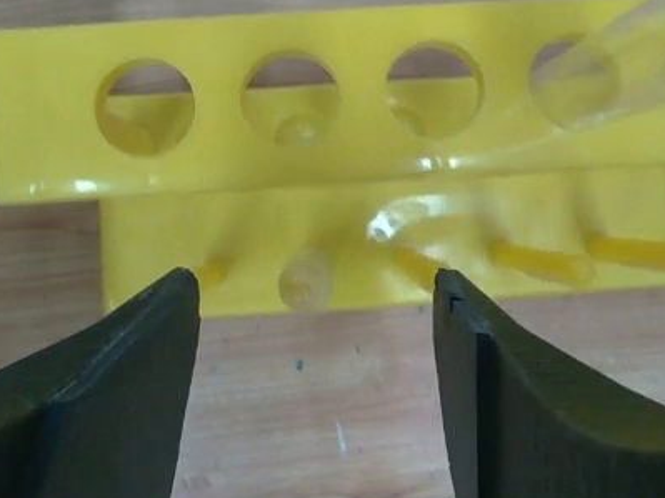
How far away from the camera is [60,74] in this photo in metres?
0.155

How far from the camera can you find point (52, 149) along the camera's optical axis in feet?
0.508

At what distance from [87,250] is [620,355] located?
0.612ft

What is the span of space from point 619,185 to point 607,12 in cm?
9.0

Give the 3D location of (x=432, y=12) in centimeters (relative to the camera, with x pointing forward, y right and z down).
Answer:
(15.6, 2.2, -5.3)

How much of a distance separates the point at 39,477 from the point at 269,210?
0.535 feet

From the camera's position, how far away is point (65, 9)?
24.3cm

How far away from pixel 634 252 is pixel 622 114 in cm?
7.3

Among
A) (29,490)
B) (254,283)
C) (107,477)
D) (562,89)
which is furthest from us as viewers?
(254,283)

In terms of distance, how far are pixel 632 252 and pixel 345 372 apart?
101 mm

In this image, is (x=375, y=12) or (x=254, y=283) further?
(x=254, y=283)

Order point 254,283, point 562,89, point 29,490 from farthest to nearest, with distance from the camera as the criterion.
point 254,283, point 562,89, point 29,490

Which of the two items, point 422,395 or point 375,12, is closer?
point 375,12

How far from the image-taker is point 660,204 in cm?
23.4

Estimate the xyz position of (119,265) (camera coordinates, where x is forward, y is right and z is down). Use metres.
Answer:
(0.232, -0.068, 0.005)

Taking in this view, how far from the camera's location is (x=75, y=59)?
0.155m

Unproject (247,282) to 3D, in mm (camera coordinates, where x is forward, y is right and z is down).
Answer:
(233, -27, 10)

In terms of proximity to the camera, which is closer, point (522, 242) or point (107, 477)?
point (107, 477)

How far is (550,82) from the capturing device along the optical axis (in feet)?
0.504

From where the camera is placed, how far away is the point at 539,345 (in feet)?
0.334

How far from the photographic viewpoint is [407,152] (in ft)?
0.513

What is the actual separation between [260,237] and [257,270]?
11mm

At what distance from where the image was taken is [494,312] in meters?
0.115
